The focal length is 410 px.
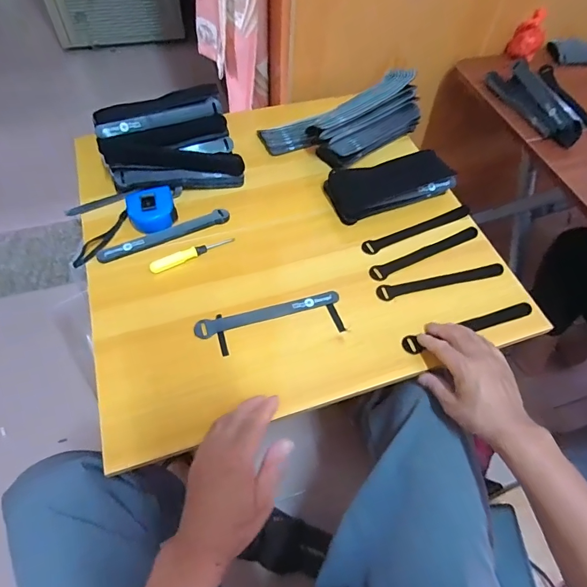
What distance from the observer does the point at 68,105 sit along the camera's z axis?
74.43 inches

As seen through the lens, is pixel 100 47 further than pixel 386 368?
Yes

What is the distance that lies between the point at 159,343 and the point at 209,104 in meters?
0.404

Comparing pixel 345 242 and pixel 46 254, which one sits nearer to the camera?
pixel 345 242

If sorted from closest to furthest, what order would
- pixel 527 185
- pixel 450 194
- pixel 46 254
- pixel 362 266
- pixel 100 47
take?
pixel 362 266, pixel 450 194, pixel 527 185, pixel 46 254, pixel 100 47

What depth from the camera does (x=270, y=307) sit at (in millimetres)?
565

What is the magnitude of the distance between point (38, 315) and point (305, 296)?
0.797m

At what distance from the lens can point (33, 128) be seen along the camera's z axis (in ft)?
5.966

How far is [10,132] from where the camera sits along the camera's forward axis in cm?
177.1

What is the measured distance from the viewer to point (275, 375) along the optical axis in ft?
1.719

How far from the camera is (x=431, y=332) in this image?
536 mm

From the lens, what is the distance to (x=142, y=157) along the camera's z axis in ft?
2.100

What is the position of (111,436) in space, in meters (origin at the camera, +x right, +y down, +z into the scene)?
(-0.200, 0.157, 0.448)

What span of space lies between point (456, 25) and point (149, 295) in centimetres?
81.6

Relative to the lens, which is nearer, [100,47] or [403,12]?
[403,12]

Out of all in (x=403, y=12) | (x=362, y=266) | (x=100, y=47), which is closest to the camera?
(x=362, y=266)

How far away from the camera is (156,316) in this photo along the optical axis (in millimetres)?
533

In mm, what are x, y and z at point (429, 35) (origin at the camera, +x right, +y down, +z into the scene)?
(277, -526, 832)

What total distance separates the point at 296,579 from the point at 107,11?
2.001 m

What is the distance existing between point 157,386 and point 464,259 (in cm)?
47.0

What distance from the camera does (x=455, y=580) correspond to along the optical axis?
0.439 meters

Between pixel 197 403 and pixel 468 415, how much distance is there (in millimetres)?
314

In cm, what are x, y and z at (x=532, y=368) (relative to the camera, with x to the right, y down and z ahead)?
(64.6, 20.3, 110.1)
